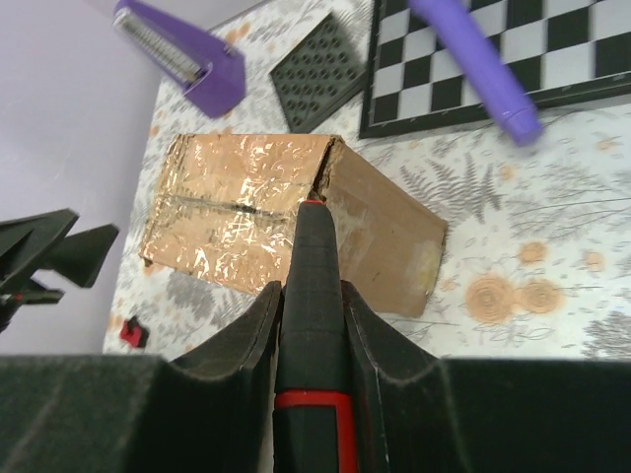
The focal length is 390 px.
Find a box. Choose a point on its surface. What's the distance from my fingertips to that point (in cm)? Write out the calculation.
Where the fingertips would meet: at (312, 290), depth ≈ 14.9 cm
Box: at (231, 192), depth ≈ 25.9 cm
Forward = object depth - fingertip depth = 25.9 - 14.9 = 11.0 cm
Right of the fingertips ≈ -5.5 cm
Down from the fingertips ≈ -5.1 cm
Distance = √(forward² + right² + down²) = √(11.0² + (-5.5)² + (-5.1)²) = 13.3 cm
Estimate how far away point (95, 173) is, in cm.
80.5
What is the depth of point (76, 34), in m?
0.774
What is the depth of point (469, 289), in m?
0.368
